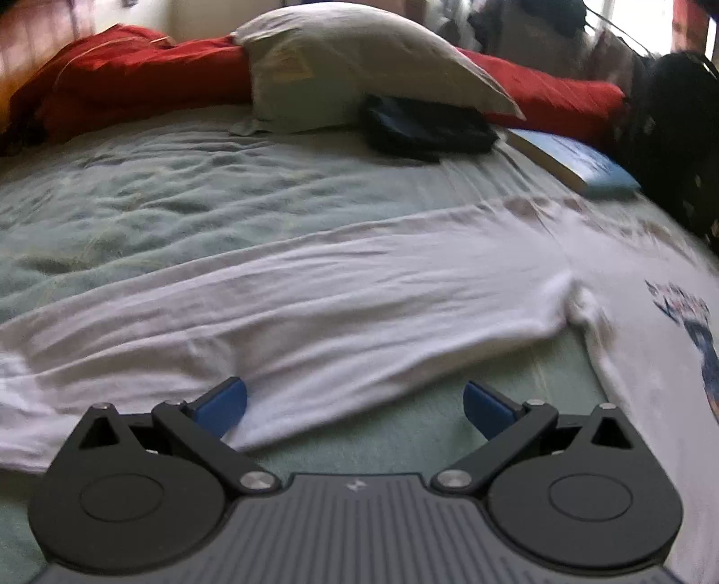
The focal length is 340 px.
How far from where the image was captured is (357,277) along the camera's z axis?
208 mm

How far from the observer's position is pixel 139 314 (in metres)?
0.165

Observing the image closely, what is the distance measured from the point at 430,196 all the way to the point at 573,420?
265 millimetres

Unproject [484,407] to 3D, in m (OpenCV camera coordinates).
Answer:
(0.051, 0.042, 0.123)

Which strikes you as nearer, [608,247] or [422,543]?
[422,543]

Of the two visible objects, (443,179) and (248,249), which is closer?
(248,249)

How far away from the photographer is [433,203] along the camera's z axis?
29.7 cm

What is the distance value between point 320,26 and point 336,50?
98 millimetres

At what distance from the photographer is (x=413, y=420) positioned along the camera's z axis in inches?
5.71

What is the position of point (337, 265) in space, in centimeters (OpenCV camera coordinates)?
(-1.2, -2.4, 21.4)

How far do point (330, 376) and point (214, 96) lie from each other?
56.9cm

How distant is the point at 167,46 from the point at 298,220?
0.826 metres

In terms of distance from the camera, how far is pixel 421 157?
0.376 metres

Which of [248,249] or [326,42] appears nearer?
[248,249]

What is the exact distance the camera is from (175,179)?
0.286 m

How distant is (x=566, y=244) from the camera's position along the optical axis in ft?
0.895

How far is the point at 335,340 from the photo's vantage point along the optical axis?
0.172 meters

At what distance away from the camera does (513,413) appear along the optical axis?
10.2 centimetres

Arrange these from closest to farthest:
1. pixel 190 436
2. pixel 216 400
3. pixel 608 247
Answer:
pixel 190 436
pixel 216 400
pixel 608 247

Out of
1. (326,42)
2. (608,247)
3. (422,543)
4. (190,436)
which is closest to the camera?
(422,543)

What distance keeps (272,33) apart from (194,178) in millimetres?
378

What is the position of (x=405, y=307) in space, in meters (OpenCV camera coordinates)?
(0.029, 0.002, 0.196)

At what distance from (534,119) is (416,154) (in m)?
0.427
